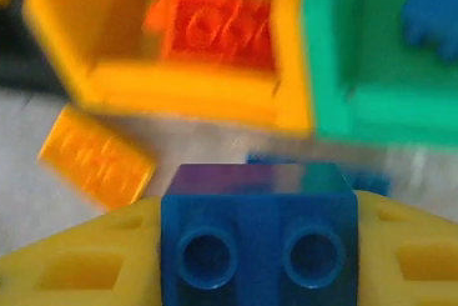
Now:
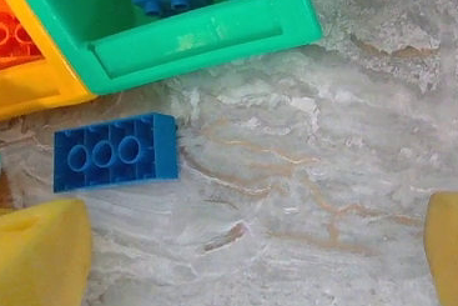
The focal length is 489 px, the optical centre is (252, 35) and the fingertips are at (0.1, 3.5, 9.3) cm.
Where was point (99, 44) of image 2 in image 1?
[363, 90]
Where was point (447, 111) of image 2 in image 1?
out of view
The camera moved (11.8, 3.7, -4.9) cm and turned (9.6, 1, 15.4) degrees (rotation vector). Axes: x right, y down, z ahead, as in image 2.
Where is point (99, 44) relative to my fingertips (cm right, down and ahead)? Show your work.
Match in image 1: (363, 90)
Lens distortion: small
With the camera's turn undone = (363, 90) rotated by (-9.6, -1, -15.4) degrees = (379, 142)
Shift in x = 379 - 99 = 280 px
Pixels from centre = 379 - 252 = 127 px
Depth = (focal length × move right - pixels from centre × move ahead) / shift = (489 × 11.8 - 127 × (-4.9)) / 280 = (5770.2 - (-622.3)) / 280 = 6392.5 / 280 = 22.8 cm
Right of the camera = (x - centre x) × depth / focal length = (99 - 252) × 22.8 / 489 = -7.1 cm
Down from the camera = (y - centre y) × depth / focal length = (44 - 35) × 22.8 / 489 = 0.4 cm
From the fingertips = (right, down, depth) - fingertips = (-7.1, 0.4, 22.8) - (0.1, 3.5, 9.3) = (-7.2, -3.1, 13.5) cm
If I closed now, would that point be between the fingertips? no
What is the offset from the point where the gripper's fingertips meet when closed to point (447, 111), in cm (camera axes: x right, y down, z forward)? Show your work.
Match in image 1: out of view, so can't triangulate
Depth by eye ≈ 20.9 cm
Right of the camera = (x - centre x) × depth / focal length = (447 - 252) × 20.9 / 489 = 8.3 cm
Down from the camera = (y - centre y) × depth / focal length = (111 - 35) × 20.9 / 489 = 3.2 cm
From the fingertips = (right, down, depth) - fingertips = (8.3, 3.2, 20.9) - (0.1, 3.5, 9.3) = (8.2, -0.3, 11.6) cm
If I closed now, would that point be between the fingertips? no
